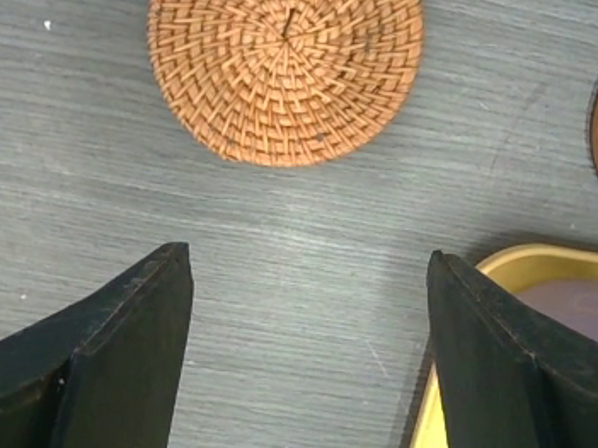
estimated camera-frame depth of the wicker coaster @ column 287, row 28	9.3 inches
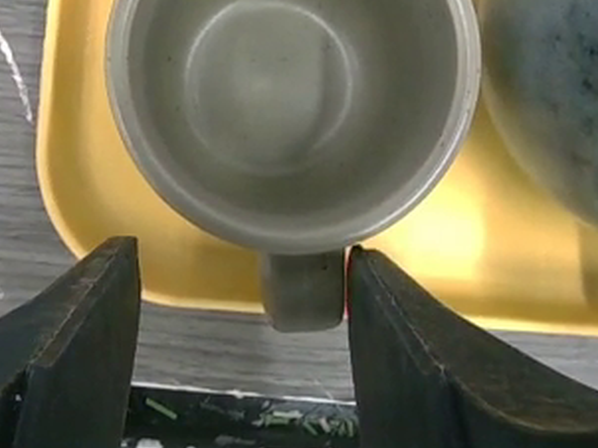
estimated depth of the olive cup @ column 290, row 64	6.9 inches
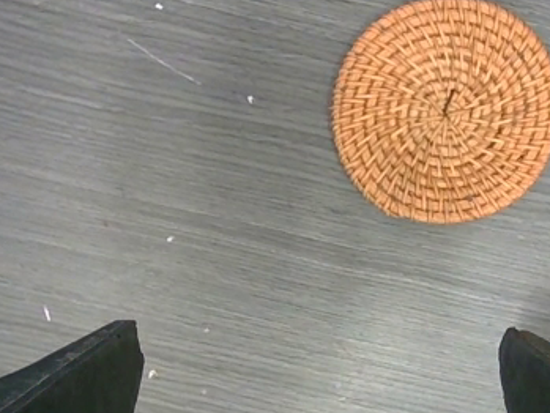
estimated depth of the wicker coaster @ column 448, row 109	10.5 inches
